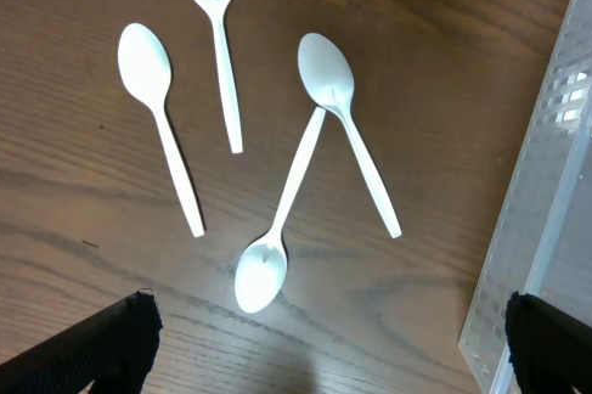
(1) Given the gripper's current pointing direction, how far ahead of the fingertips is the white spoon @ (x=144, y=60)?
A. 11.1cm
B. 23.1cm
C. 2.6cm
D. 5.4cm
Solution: B
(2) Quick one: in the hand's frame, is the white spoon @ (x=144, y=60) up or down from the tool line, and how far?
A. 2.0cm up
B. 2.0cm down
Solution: A
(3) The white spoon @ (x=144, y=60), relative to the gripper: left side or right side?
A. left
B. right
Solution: A
